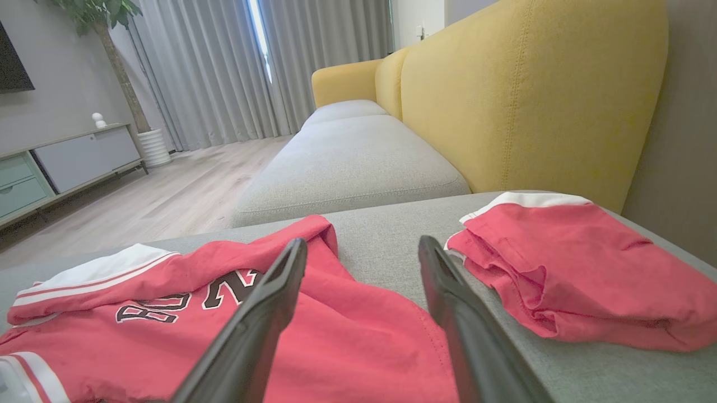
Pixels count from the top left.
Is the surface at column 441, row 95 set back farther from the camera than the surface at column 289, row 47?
no
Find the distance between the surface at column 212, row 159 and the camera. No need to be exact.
about 281 cm
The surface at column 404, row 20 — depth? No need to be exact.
about 245 cm
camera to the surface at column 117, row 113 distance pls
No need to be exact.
about 269 cm
